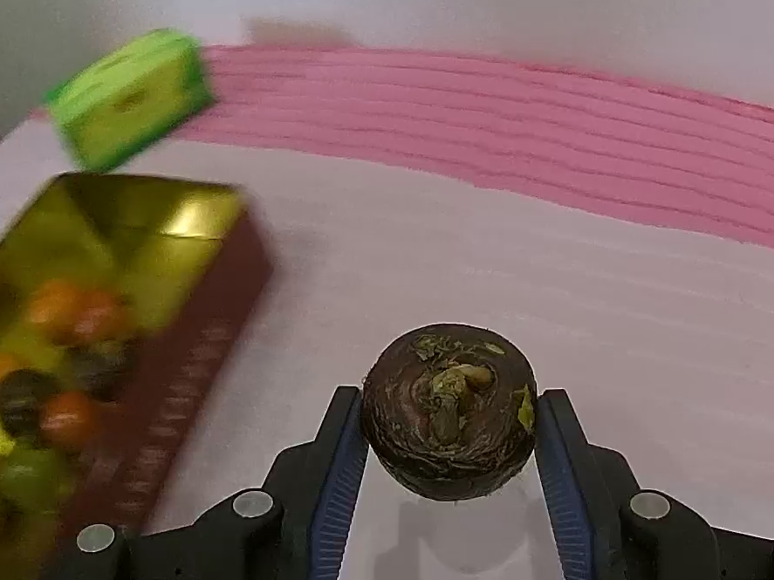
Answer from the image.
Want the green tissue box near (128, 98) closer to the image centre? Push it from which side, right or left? Left
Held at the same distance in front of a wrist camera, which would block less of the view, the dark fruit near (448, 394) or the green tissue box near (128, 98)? The dark fruit
